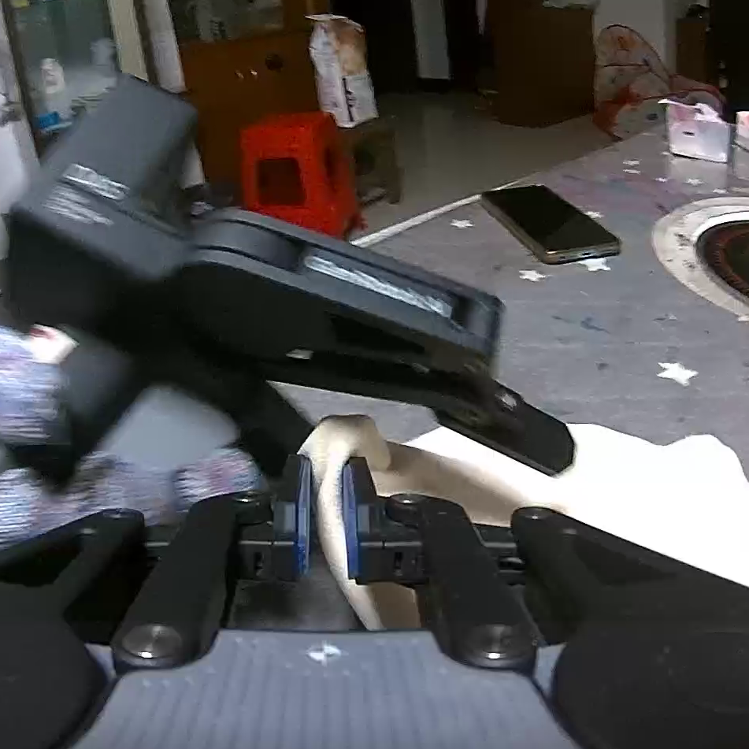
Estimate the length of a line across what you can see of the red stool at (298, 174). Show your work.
Physical size ≈ 41.5 cm
Edge pixels: (241, 177), (352, 173)
Size in the image = √((352 − 241)² + (177 − 173)²) = 111 px
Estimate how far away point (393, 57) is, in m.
4.744
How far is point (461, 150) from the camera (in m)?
3.208
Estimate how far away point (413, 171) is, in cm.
295.1
